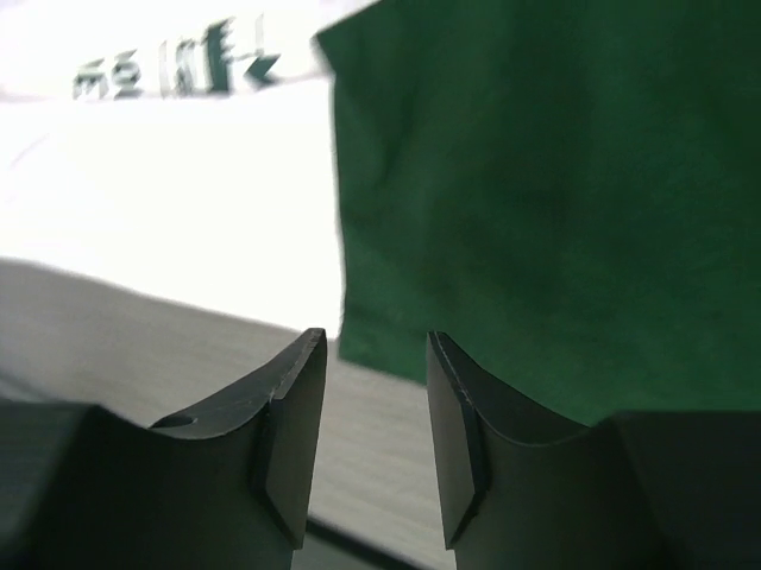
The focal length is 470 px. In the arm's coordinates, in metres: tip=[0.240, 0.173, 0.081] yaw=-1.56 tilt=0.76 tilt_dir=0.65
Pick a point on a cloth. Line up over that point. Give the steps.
Cloth: pixel (551, 165)
Where the gripper would land: (446, 290)
Offset right in the picture ≈ 0.039 m
Offset up in the picture ≈ 0.054 m
Picture right, in the arm's axes = (cos(yaw), sin(yaw)) = (cos(-1.56), sin(-1.56)) = (0.011, -1.000)
Picture up, in the arm's axes = (-sin(yaw), cos(yaw)) = (1.000, 0.011)
Move = offset right × picture right + offset up × picture up = 0.039 × (0.011, -1.000) + 0.054 × (1.000, 0.011) = (0.054, -0.038) m
New position = tip + move = (0.240, 0.173) + (0.054, -0.038) = (0.294, 0.135) m
Length of the move = √(0.054² + (-0.038)²) = 0.066 m
Already lined up (within 0.02 m)? 0.066 ≥ 0.02, so no
